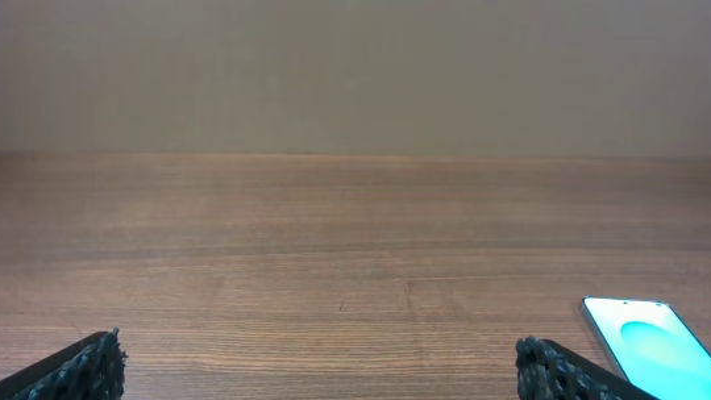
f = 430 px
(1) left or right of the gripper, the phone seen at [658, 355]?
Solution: right
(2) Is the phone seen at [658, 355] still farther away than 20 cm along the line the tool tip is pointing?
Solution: No
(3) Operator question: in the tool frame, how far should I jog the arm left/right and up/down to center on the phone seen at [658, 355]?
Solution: Right: 23.8 cm, down: 15.9 cm
